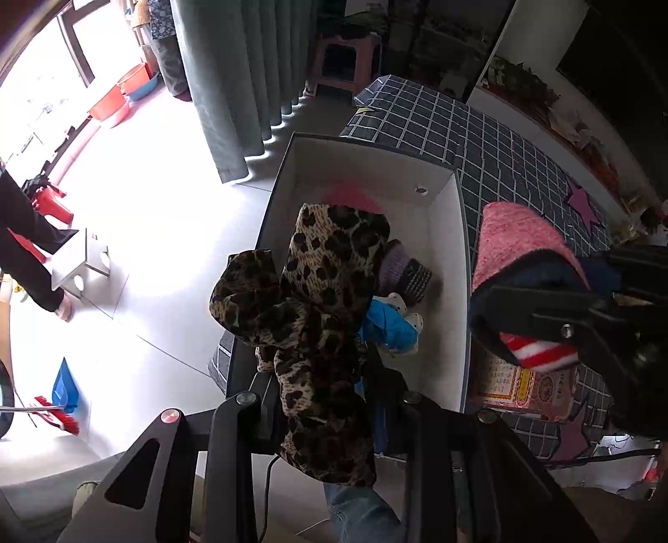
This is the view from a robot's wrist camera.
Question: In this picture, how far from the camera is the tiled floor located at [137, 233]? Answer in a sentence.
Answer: The scene depth at the tiled floor located at [137, 233] is 88.1 centimetres.

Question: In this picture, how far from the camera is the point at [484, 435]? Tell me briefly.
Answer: The scene depth at the point at [484, 435] is 5.5 centimetres.

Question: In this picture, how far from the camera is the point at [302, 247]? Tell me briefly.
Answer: The scene depth at the point at [302, 247] is 9.4 centimetres.

